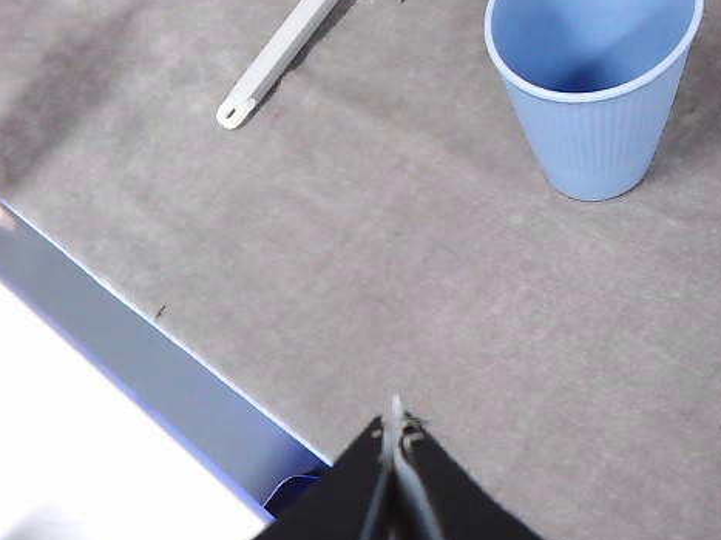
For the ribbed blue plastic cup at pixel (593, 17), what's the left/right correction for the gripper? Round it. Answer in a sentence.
That's 0.09 m to the right.
